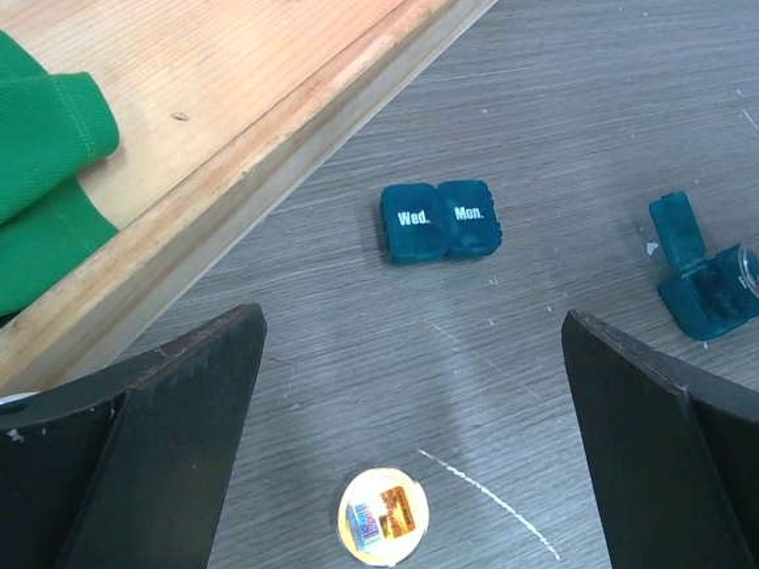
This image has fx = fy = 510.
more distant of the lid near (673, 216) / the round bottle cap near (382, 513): The lid
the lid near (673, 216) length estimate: 4.2 cm
